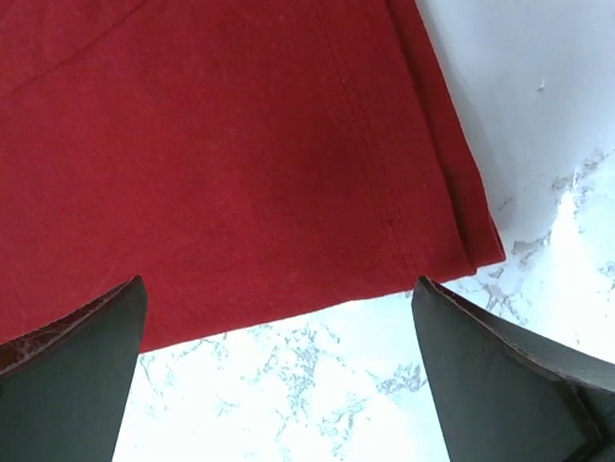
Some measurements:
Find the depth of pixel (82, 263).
23.2 centimetres
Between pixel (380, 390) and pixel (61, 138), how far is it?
18.0 centimetres
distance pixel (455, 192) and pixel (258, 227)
7.5 centimetres
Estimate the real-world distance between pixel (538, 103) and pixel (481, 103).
1.6 centimetres
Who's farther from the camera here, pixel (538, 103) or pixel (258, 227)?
pixel (258, 227)
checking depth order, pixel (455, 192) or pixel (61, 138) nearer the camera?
pixel (455, 192)
